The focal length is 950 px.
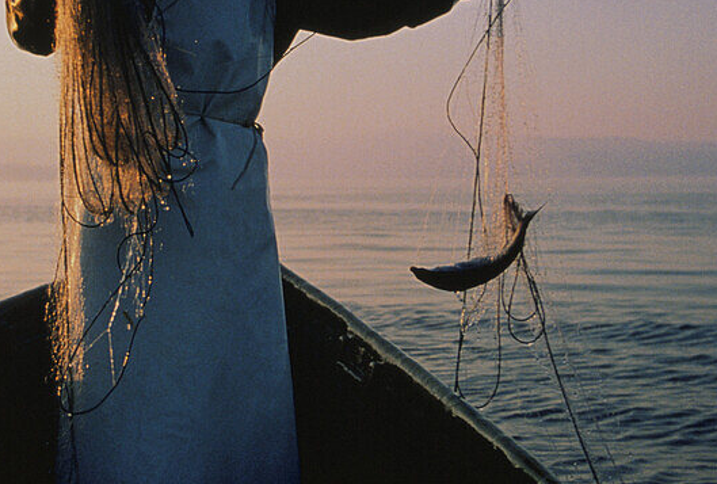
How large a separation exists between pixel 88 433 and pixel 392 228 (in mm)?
24265

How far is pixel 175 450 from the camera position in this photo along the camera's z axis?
261 cm

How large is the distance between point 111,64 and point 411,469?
1716 mm

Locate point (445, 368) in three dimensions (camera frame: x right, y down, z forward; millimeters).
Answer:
(802, 1187, 9051)

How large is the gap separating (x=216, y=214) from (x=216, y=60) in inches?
16.9

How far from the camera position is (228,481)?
2696 millimetres

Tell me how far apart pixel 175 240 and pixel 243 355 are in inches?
15.5

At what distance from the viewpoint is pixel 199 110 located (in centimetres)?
261

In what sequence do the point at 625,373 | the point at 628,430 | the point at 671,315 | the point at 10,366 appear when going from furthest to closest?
the point at 671,315 > the point at 625,373 > the point at 628,430 > the point at 10,366

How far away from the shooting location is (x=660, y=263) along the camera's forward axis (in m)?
17.7

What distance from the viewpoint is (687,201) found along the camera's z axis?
41058mm

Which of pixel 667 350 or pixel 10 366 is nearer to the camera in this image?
pixel 10 366

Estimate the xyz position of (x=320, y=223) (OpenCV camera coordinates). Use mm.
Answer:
(-1233, -605, 29822)

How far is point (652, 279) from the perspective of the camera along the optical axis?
1544 cm

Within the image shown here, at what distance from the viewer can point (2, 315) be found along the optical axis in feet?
12.2

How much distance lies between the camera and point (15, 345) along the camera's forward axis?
12.3 feet

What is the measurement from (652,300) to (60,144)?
12.0 meters

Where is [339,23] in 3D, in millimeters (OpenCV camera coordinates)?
(-64, -691, 3000)

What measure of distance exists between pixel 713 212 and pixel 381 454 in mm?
31795

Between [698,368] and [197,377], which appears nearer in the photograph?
[197,377]

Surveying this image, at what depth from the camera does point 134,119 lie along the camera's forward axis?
2325 mm

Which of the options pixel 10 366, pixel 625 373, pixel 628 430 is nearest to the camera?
pixel 10 366

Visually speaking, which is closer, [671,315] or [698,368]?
[698,368]
